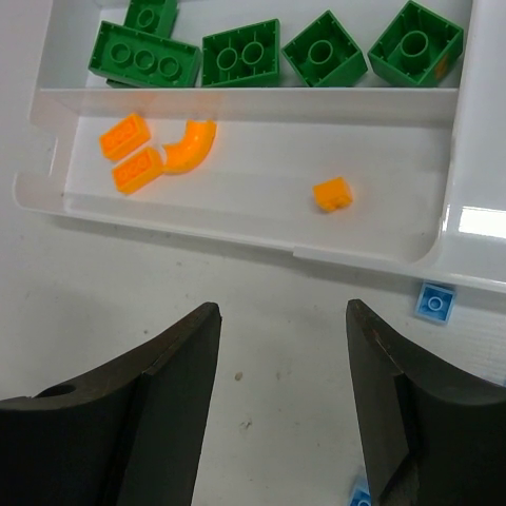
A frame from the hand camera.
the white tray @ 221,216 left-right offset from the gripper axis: left by 4 centimetres
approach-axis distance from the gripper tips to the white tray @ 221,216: 10 centimetres
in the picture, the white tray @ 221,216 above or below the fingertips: above
